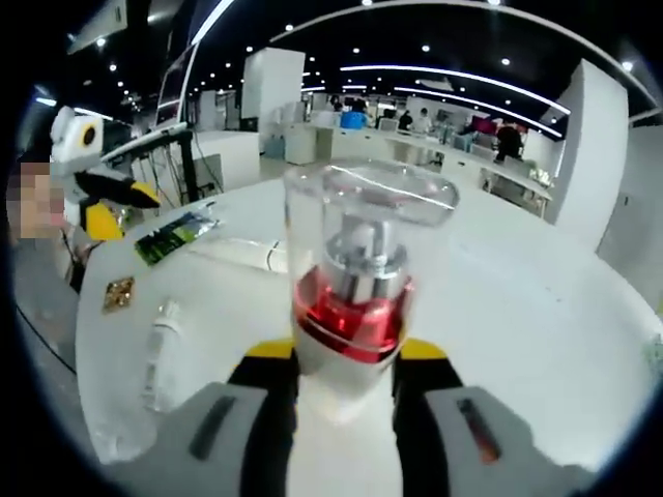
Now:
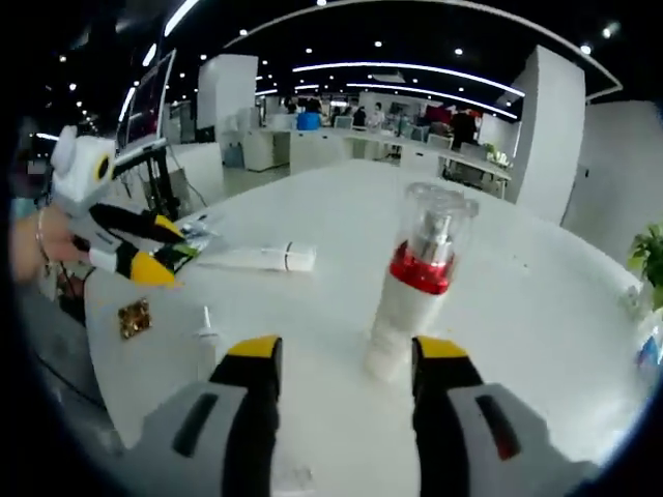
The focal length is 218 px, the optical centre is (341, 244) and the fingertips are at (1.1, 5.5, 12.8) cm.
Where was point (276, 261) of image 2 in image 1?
[260, 258]
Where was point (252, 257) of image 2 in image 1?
[242, 254]
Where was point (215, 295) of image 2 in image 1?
[195, 285]
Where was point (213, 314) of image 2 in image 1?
[183, 304]
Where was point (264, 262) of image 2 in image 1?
[249, 258]
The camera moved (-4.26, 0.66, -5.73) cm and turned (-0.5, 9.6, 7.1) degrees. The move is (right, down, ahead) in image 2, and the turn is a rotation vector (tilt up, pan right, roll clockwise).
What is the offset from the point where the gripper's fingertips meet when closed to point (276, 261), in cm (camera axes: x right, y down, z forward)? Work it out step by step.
Match in image 1: (260, 258)
Lens distortion: small
With the camera's turn undone = (260, 258) rotated by (0.5, -9.6, -7.1) degrees = (218, 270)
Parallax in x = 218 - 276 = -58 px
Pixels from centre = 218 - 341 = -123 px
Depth = (focal length * move right - pixels from centre * move ahead) / parallax = (218 * (-4.26) - (-123) * (-5.73)) / (-58) = (-928.68 - 704.79) / (-58) = -1633.47 / (-58) = 28.2 cm
Right of the camera ≈ -8.6 cm
Down from the camera ≈ 2.3 cm
From the fingertips = (right, down, depth) - fingertips = (-8.6, 2.3, 28.2) - (1.1, 5.5, 12.8) = (-9.7, -3.2, 15.4) cm
Would the fingertips close on that exact spot? no
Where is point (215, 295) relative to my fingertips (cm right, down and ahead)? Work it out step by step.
Match in image 1: (195, 285)
Lens distortion: too large to triangulate
Depth ≈ 24.3 cm
Right of the camera ≈ -16.3 cm
Down from the camera ≈ 6.7 cm
From the fingertips = (right, down, depth) - fingertips = (-16.3, 6.7, 24.3) - (1.1, 5.5, 12.8) = (-17.4, 1.2, 11.5) cm
Would the fingertips close on that exact spot? no
